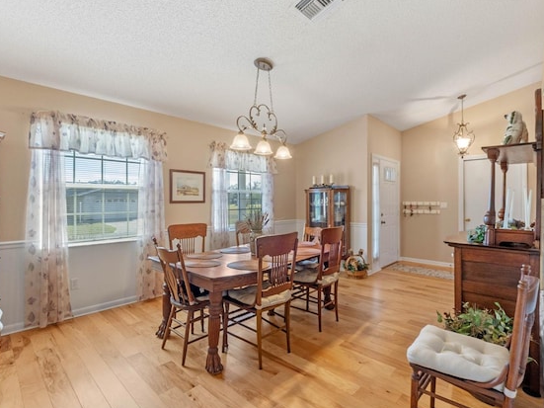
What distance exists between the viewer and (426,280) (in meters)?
4.78

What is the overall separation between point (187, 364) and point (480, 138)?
5865mm

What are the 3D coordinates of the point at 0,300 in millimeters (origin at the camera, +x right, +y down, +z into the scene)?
(-2680, 954, 2735)

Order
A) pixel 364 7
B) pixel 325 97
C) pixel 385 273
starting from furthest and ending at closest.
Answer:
pixel 385 273 > pixel 325 97 > pixel 364 7

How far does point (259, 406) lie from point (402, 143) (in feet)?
19.0

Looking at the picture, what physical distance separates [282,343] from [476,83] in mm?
4405

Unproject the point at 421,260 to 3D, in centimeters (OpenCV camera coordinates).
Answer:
(301, 114, 595)

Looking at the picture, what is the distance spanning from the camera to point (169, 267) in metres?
2.32

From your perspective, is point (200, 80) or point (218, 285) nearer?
point (218, 285)

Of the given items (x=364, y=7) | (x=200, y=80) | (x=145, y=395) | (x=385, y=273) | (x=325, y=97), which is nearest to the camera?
(x=145, y=395)

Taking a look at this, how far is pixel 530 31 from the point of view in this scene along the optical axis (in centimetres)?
299

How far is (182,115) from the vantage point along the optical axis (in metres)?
4.07

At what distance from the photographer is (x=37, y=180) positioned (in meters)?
2.88

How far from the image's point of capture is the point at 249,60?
2.92m

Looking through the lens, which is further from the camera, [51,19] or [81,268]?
[81,268]

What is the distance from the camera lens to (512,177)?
5.02 m

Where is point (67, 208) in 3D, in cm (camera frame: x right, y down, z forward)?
(-235, 6, 322)

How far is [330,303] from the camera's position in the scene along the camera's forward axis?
348cm

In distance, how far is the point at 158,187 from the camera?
148 inches

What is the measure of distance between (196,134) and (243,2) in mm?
2409

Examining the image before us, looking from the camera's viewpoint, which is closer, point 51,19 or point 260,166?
point 51,19

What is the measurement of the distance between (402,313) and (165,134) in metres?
3.72

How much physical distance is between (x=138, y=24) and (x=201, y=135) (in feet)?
7.08
